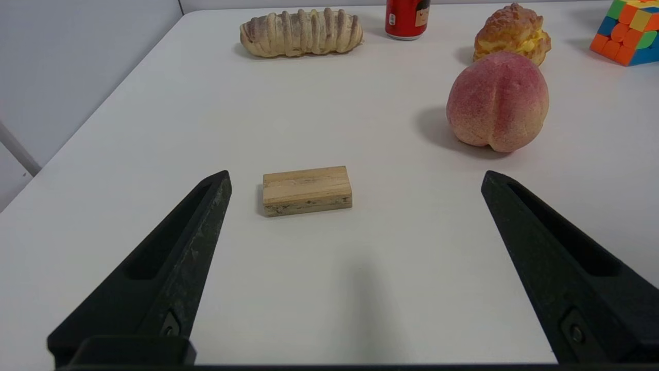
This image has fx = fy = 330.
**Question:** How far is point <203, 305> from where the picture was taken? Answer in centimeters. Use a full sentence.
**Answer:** Seen from the camera, point <203, 305> lies at a depth of 19.2 cm.

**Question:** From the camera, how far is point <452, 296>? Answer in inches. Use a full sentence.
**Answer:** In this image, the depth of point <452, 296> is roughly 7.4 in.

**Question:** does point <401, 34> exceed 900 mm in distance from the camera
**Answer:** No.

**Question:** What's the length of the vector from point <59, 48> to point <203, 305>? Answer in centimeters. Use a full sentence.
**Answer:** The real-world distance between point <59, 48> and point <203, 305> is approximately 28.8 cm.

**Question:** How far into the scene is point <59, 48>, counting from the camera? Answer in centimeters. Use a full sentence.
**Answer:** Point <59, 48> sits 30.6 cm from the camera.

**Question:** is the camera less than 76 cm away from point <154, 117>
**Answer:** Yes.

